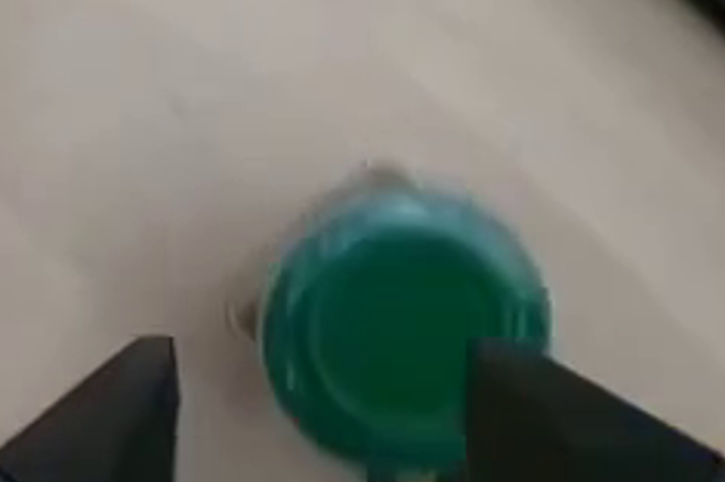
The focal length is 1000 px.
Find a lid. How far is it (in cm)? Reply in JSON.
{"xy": [408, 279], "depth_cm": 15.0}
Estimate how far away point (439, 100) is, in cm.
25.9
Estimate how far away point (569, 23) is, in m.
0.260
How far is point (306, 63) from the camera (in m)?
0.260
